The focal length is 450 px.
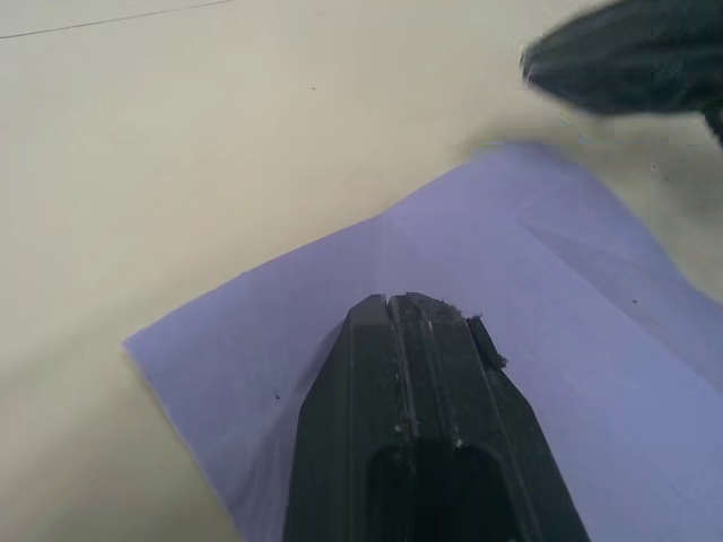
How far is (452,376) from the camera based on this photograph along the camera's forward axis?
2.50 inches

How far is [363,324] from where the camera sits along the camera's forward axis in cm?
7.4

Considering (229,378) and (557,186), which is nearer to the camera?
(229,378)

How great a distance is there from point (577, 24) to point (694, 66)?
0.032m

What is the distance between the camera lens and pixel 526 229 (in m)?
0.125

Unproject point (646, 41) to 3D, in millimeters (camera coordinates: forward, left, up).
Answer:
(112, -73, 58)

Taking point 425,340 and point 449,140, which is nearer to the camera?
point 425,340

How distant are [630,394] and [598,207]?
0.209 feet

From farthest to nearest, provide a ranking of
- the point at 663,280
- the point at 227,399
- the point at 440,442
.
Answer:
the point at 663,280, the point at 227,399, the point at 440,442

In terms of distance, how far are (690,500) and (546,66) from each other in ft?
0.365

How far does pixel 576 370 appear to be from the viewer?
10.3cm

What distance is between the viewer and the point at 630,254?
129 mm

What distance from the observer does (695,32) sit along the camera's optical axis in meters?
0.112

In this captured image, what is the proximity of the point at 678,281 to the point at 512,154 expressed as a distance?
2.43 inches

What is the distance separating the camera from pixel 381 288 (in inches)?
4.06

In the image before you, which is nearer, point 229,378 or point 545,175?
point 229,378

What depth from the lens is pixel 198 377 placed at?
0.083 meters

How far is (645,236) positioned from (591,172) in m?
0.032

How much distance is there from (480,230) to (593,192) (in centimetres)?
5.1

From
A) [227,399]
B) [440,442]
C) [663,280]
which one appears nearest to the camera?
[440,442]

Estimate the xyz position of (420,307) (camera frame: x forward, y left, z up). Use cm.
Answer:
(7.9, -1.0, -0.7)

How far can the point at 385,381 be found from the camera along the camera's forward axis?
0.209 feet

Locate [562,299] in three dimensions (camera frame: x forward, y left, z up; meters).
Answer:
(0.114, -0.052, -0.008)
